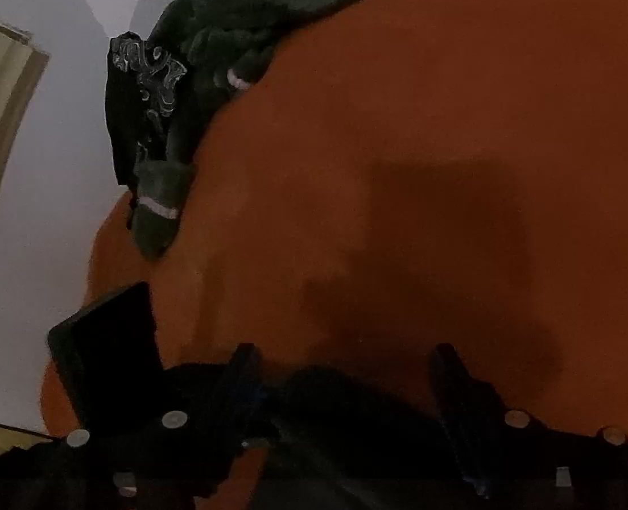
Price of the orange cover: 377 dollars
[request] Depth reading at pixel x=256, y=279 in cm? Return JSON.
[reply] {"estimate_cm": 27.7}
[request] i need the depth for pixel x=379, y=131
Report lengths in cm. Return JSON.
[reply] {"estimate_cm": 23.5}
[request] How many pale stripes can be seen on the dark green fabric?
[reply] Two pale stripes
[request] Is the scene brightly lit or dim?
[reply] Dim
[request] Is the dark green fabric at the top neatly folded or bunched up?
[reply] The dark green fabric is bunched up.
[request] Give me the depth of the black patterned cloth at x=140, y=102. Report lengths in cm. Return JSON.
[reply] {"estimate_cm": 39.3}
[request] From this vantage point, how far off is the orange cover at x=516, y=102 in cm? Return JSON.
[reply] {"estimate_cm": 16.6}
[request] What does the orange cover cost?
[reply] The orange cover costs 377 dollars.
